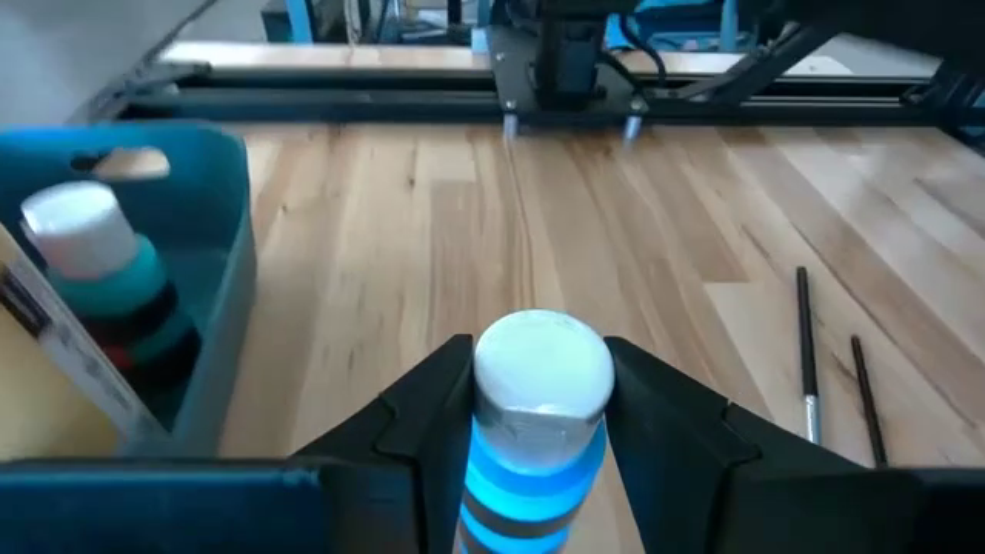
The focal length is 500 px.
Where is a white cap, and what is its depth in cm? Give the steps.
Position in the image: (77, 225)
Endpoints: (56, 185), (101, 276)
Apparent span = √((101 − 56)² + (276 − 185)²) = 102 px
True span ≈ 3.5 cm
Depth = focal length × true span / apparent span = 500 × 3.5 / 102 = 17.2 cm
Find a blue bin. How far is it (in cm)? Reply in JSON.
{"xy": [186, 206], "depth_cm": 27.7}
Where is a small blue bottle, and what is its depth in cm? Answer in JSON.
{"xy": [108, 276], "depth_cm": 17.3}
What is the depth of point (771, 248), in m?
0.329
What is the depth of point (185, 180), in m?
0.269
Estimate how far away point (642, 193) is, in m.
0.371
